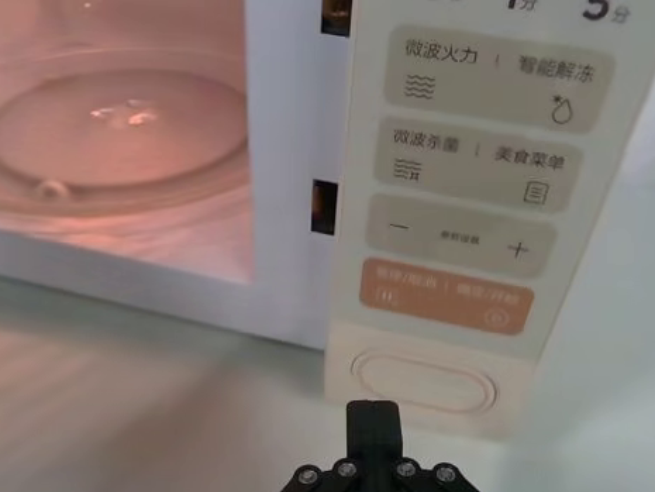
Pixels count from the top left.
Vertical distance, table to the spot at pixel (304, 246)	8.4 cm.
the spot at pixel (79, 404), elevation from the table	0.0 cm.
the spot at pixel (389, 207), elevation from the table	12.0 cm.
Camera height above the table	22.1 cm.
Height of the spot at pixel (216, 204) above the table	4.5 cm.
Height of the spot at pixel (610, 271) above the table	0.0 cm.
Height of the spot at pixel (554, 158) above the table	14.8 cm.
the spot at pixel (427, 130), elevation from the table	14.9 cm.
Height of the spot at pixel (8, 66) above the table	4.8 cm.
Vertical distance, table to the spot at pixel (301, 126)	14.0 cm.
